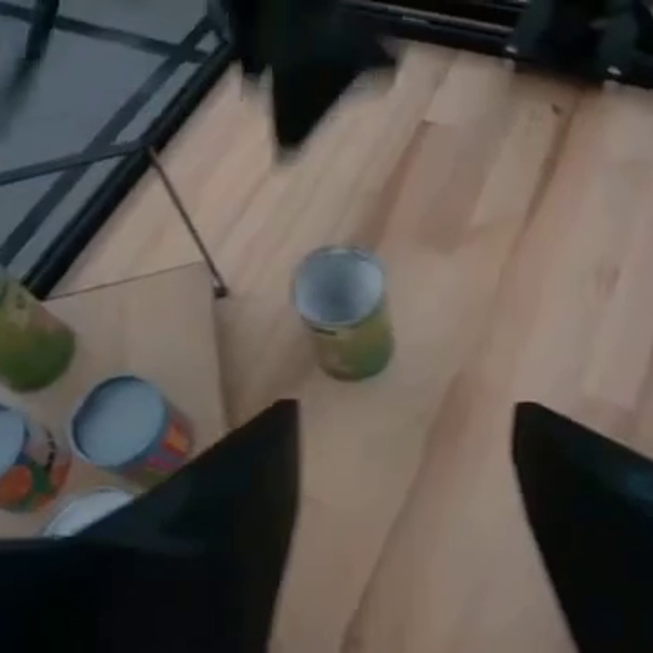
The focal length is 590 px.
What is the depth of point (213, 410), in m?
0.436
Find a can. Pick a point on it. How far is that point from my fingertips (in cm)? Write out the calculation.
Where the fingertips would meet: pixel (417, 435), depth ≈ 11.0 cm
Can: pixel (341, 280), depth ≈ 41.9 cm
Ahead = object depth − fingertip depth = 41.9 − 11.0 = 30.9 cm
Right of the fingertips ≈ -2.5 cm
Down from the fingertips ≈ -5.6 cm
Distance = √(ahead² + right² + down²) = √(30.9² + (-2.5)² + (-5.6)²) = 31.5 cm
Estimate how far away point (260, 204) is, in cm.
58.7
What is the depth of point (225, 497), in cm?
6.8
